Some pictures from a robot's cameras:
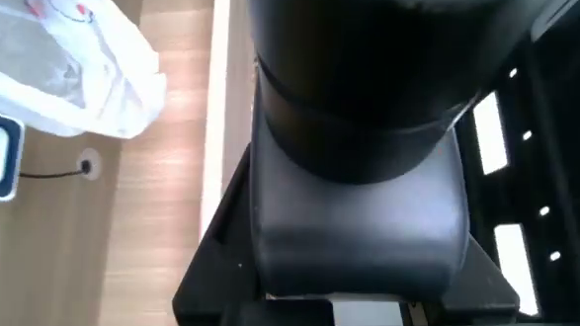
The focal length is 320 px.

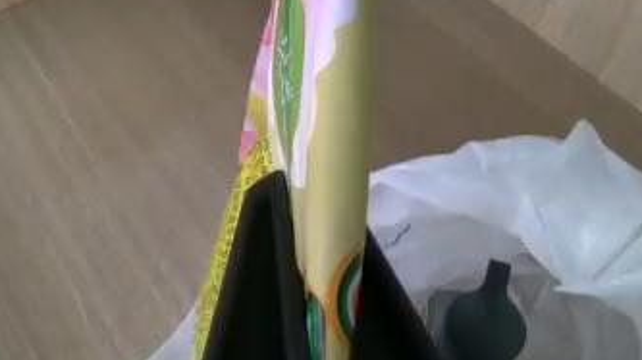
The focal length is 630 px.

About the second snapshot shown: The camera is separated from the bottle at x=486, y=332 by 260 millimeters.
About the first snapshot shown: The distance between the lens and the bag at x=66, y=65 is 480 millimeters.
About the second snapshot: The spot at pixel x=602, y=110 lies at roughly 465 millimeters from the camera.
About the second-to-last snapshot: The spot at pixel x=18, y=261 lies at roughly 416 millimeters from the camera.
